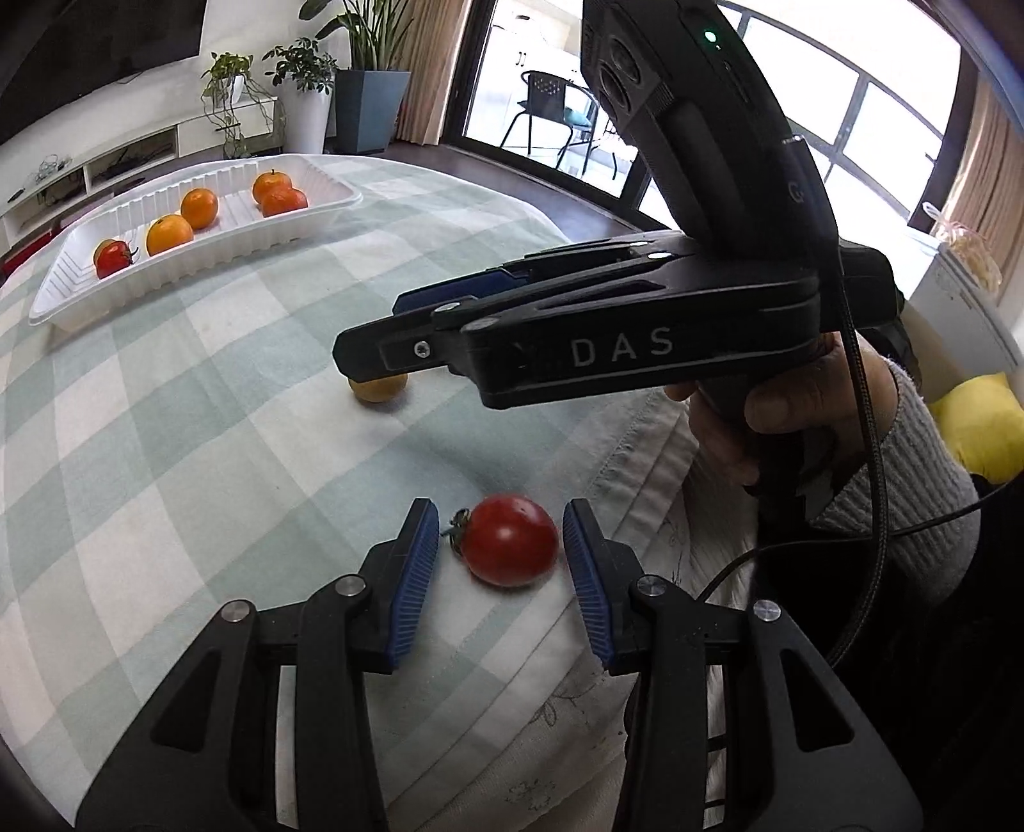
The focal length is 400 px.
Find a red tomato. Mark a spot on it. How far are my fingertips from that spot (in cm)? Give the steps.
Where the fingertips would meet: pixel (498, 512), depth: about 13.1 cm
Red tomato: pixel (509, 539), depth: about 11.2 cm
Ahead = object depth - fingertip depth = 11.2 - 13.1 = -1.9 cm
Right of the fingertips: about 0.3 cm
Down from the fingertips: about 0.4 cm
Straight-line distance = sqrt(ahead^2 + right^2 + down^2) = sqrt((-1.9)^2 + 0.3^2 + 0.4^2) = 2.0 cm
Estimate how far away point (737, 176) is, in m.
0.07
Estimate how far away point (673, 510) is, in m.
0.17
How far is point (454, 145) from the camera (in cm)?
246.3
